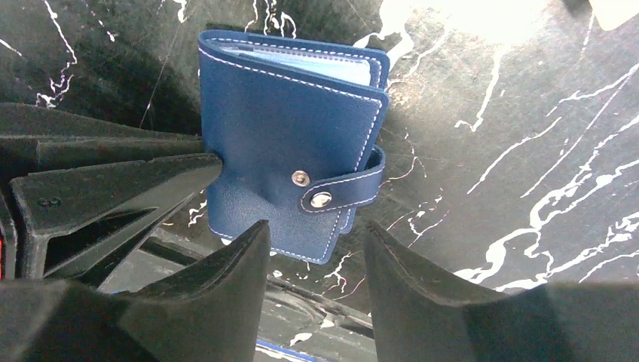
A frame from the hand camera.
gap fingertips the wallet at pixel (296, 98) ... 5.7 centimetres
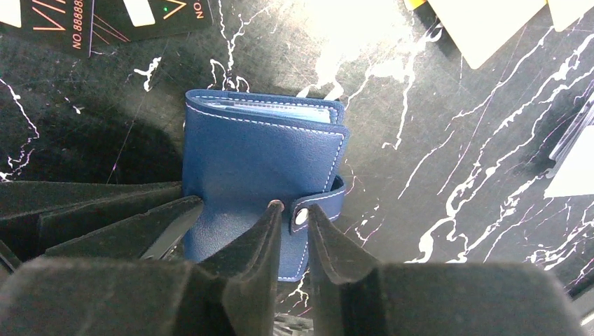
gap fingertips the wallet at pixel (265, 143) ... 3.6 centimetres
